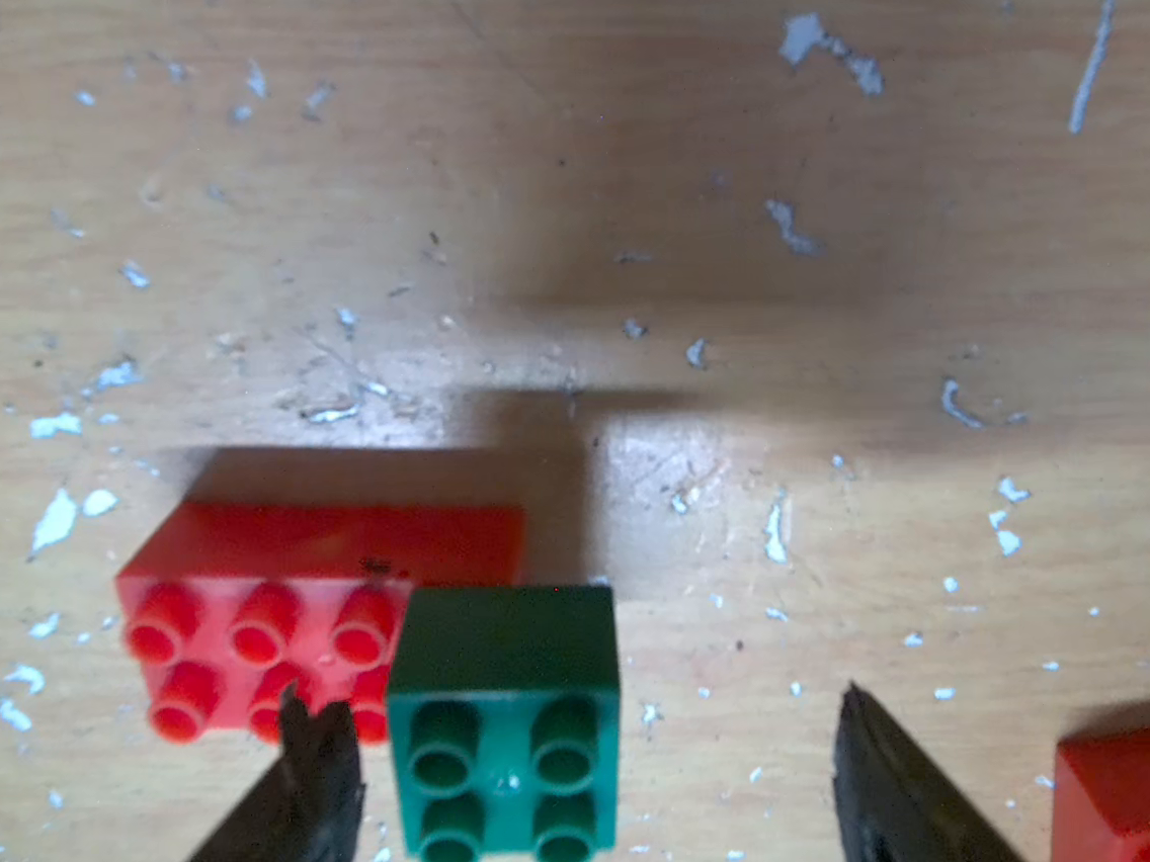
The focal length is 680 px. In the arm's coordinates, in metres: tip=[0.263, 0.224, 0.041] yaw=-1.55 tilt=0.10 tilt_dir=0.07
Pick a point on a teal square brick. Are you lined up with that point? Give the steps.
Teal square brick: pixel (504, 699)
Spot straight below the gripper: (585, 735)
Gap right in the picture ~ -0.009 m
Gap up in the picture ~ 0.018 m
Picture right, in the arm's axes = (cos(yaw), sin(yaw)) = (cos(-1.55), sin(-1.55)) = (0.021, -1.000)
Picture up, in the arm's axes = (-sin(yaw), cos(yaw)) = (1.000, 0.021)
Move = gap right * picture right + gap up * picture up = -0.009 * (0.021, -1.000) + 0.018 * (1.000, 0.021) = (0.018, 0.009) m
Goal = tip + move = (0.263, 0.224) + (0.018, 0.009) = (0.281, 0.233) m
Distance to move = sqrt(0.018**2 + 0.009**2) = 0.02012 m
Lined up (within 0.02 m)? 0.02012 >= 0.02, so no
